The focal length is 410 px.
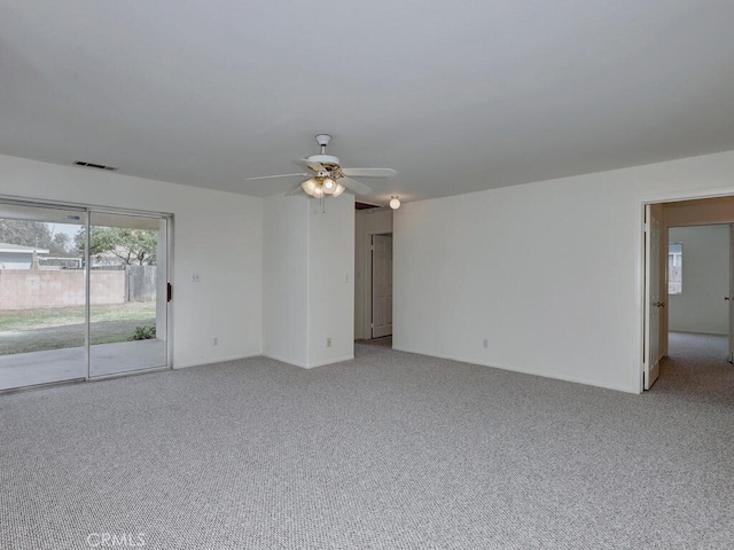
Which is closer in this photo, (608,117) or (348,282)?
(608,117)

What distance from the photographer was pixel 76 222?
467 centimetres

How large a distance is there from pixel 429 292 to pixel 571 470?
3.72m

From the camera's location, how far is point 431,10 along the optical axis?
5.82 ft

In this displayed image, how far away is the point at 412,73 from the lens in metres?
2.32

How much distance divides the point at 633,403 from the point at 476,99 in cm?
329

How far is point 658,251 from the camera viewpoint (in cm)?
521

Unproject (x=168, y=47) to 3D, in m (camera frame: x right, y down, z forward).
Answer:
(-1.00, -1.15, 2.06)

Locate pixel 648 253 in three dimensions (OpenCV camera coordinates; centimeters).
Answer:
(301, -23, 437)

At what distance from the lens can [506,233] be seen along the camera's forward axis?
5.34 meters

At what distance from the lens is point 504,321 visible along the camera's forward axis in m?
5.36

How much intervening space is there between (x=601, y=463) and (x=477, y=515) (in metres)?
1.13

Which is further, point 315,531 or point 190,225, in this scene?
point 190,225

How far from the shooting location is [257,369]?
17.2 ft

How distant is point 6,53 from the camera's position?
6.94 feet

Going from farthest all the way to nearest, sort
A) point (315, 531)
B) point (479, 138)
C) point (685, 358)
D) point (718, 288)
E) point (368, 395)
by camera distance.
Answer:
point (718, 288) → point (685, 358) → point (368, 395) → point (479, 138) → point (315, 531)

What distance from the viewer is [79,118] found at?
3021mm

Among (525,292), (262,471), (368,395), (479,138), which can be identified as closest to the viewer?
(262,471)

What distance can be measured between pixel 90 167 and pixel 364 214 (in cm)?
449

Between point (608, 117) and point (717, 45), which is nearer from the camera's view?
point (717, 45)

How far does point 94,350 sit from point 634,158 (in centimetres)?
647

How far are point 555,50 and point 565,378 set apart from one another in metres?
3.86

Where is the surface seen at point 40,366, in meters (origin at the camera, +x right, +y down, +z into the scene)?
(-3.68, 1.03, 4.61)
